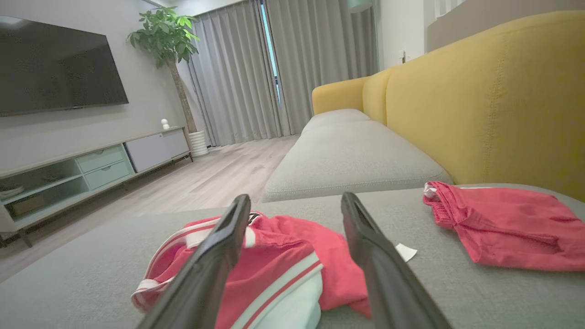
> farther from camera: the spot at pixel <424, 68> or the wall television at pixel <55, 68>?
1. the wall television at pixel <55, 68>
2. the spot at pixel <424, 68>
1.
